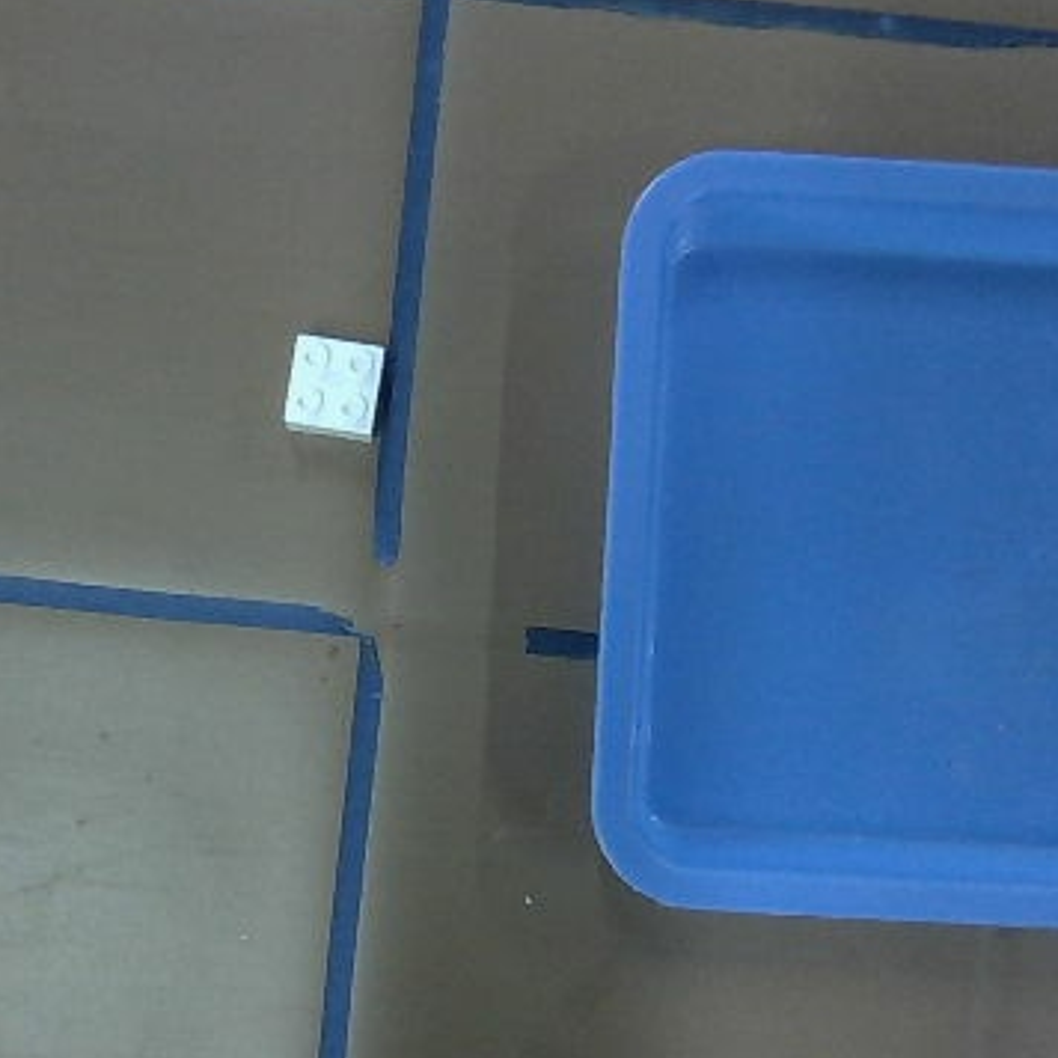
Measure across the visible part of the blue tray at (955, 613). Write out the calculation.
Real span: about 26.3 cm
Edge pixels: (947, 921), (986, 167)
Apparent span = sqrt((986 - 947)^2 + (921 - 167)^2) = 755 px
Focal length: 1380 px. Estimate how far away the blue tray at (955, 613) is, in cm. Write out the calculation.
Depth = focal length * real span / apparent span = 1380 * 26.3 / 755 = 48.1 cm
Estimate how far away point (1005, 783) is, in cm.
51.3
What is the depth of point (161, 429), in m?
0.51
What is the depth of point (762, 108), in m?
0.51
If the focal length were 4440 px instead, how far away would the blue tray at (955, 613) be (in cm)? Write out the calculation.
Depth = focal length * real span / apparent span = 4440 * 26.3 / 755 = 154.7 cm
